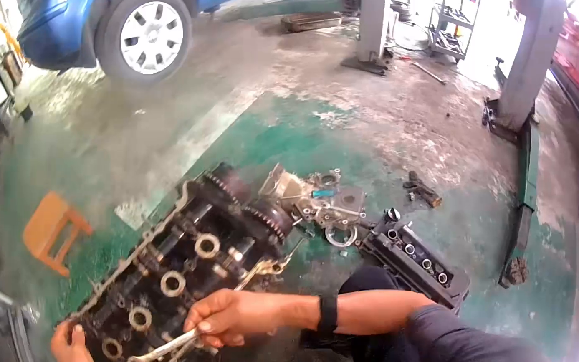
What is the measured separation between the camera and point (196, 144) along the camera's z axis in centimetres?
126.8

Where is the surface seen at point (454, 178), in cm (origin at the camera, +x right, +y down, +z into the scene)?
(81.8, 0.3, 108.6)

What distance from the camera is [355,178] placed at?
1124 mm

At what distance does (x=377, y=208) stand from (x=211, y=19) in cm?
151.2

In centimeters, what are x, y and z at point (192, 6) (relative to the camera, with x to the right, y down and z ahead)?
(-59.7, -105.6, 121.8)

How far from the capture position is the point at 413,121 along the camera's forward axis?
1328 mm

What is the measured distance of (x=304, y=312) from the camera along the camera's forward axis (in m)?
0.312

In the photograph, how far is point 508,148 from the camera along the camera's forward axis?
1181 mm

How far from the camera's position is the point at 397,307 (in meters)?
0.322

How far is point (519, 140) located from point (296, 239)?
5.239 ft

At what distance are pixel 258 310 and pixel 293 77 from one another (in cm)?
161.3

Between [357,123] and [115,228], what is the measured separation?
130.7cm

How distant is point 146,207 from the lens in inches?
40.76

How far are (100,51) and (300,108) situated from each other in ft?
3.772

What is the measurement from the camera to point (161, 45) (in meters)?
1.048

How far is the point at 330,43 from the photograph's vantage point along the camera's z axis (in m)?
1.878

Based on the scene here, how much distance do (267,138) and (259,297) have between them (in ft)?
3.469

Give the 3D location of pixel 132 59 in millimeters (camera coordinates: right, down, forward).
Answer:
(-747, -561, 946)
